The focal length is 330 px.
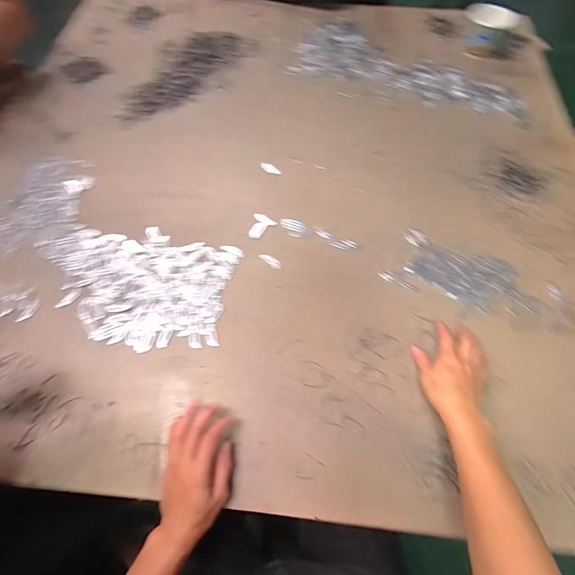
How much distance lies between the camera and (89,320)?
512 millimetres

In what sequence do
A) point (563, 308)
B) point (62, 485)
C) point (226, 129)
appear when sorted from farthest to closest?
point (226, 129) > point (563, 308) > point (62, 485)

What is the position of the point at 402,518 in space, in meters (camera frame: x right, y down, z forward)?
(0.137, 0.275, 0.394)

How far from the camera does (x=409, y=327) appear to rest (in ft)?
1.663

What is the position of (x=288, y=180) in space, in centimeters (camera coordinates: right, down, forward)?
(0.1, -21.1, 65.2)

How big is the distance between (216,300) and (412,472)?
362mm

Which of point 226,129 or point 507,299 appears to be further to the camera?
point 226,129

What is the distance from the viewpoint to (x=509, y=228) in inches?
23.33

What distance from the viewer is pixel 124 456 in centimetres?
42.7

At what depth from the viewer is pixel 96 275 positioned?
0.547 metres

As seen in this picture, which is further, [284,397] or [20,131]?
[20,131]

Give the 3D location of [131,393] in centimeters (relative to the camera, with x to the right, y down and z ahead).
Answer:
(-22.0, 14.9, 46.7)

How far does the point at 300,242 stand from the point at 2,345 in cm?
48.8

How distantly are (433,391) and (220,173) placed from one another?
525 millimetres

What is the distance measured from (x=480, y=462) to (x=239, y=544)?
33.2 centimetres

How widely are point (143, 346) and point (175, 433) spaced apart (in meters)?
0.151

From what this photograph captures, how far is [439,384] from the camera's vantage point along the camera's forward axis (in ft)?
1.361

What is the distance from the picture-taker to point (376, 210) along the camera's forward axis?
61.3cm

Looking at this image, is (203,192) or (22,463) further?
(203,192)

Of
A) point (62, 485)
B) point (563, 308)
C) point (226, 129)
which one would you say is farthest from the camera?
point (226, 129)

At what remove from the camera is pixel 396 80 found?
77.1 cm

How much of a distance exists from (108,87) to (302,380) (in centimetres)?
83.9

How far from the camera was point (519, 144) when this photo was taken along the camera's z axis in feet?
2.222
